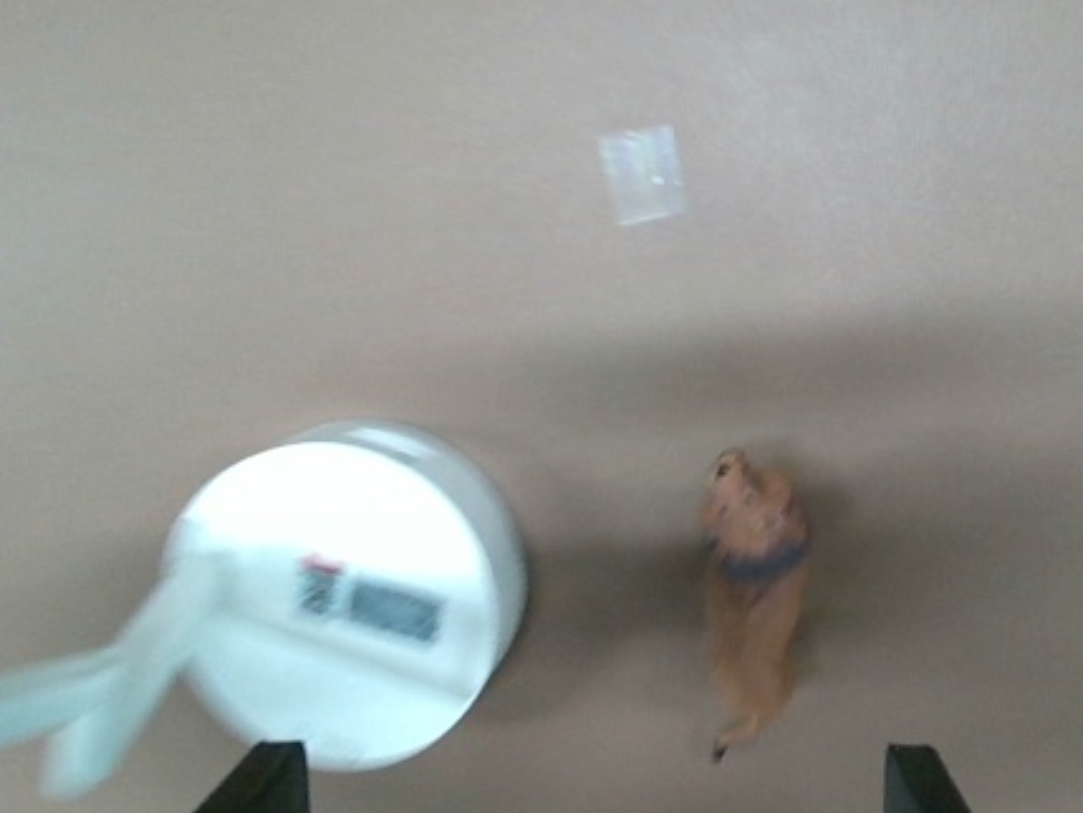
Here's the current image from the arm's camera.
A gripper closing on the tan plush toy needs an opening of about 0.028 metres.
